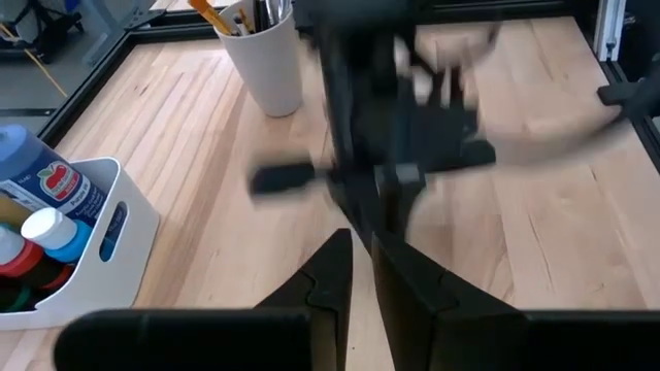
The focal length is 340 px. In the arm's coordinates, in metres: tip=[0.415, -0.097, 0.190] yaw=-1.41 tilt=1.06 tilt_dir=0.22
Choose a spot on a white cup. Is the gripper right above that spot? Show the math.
White cup: pixel (262, 57)
Where the gripper would land: below the picture
Gap right in the picture ≈ -0.097 m
Gap up in the picture ≈ 0.290 m
Picture right, in the arm's axes = (cos(yaw), sin(yaw)) = (cos(-1.41), sin(-1.41)) = (0.160, -0.987)
Picture up, in the arm's axes = (-sin(yaw), cos(yaw)) = (0.987, 0.160)
Move = gap right · picture right + gap up · picture up = -0.097 · (0.160, -0.987) + 0.290 · (0.987, 0.160) = (0.271, 0.142) m
Goal = tip + move = (0.415, -0.097) + (0.271, 0.142) = (0.686, 0.045) m
Distance to move = √(0.271² + 0.142²) = 0.306 m
Lined up (within 0.02 m)? 0.306 ≥ 0.02, so no
